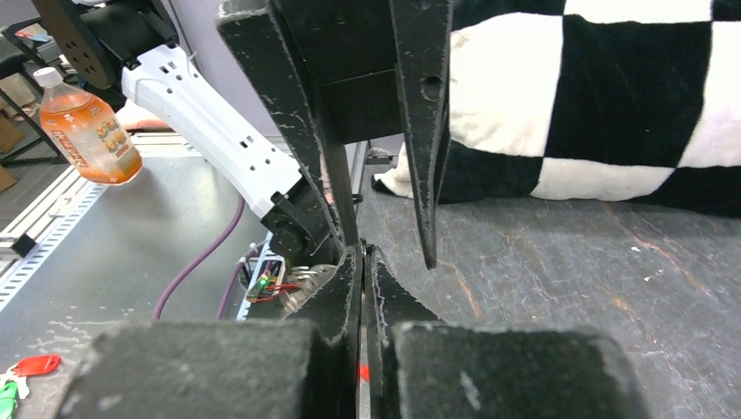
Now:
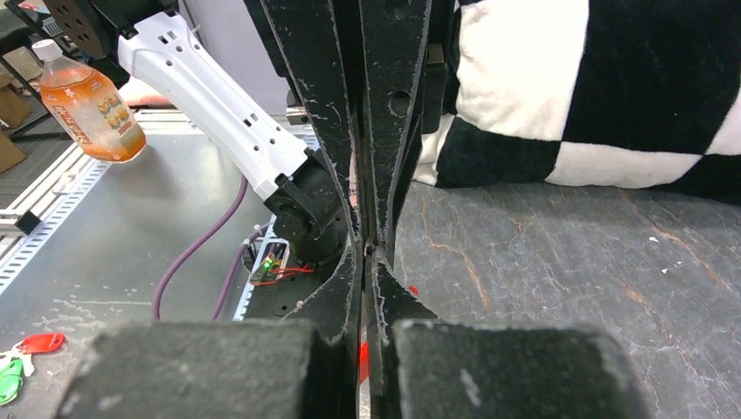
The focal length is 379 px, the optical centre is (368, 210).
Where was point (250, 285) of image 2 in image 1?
[247, 302]
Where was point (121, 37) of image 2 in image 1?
[125, 69]
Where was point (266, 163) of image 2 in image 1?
[262, 182]
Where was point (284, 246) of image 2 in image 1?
[279, 263]
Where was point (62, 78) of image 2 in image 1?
[61, 103]
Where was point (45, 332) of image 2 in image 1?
[41, 354]
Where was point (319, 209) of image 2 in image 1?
[314, 224]
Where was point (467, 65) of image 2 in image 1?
[453, 86]
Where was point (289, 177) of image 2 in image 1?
[284, 195]
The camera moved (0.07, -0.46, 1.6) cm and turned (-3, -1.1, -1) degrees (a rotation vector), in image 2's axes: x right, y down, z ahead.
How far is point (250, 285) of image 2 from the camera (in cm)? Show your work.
Same point in image 1: (247, 302)
Lens distortion: small
Corrected for the turn = (247, 302) rotated by (3, 1.1, 1) degrees = (255, 279)
Disparity in y = 279 - 285 = -6 px, too small to triangulate
Depth by eye ~ 47.7 cm
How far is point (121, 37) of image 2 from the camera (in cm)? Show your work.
Same point in image 1: (125, 69)
Lens distortion: small
Corrected for the turn = (125, 69) rotated by (3, 1.1, 1) degrees = (133, 44)
Disparity in x = 133 - 121 = 12 px
Pixels from centre = 133 - 368 = -235 px
Depth = (focal length * move right - pixels from centre * move ahead) / disparity = (379 * 0.07 - (-235) * 1.6) / 12 = (26.53 - (-376)) / 12 = 402.53 / 12 = 33.5 cm
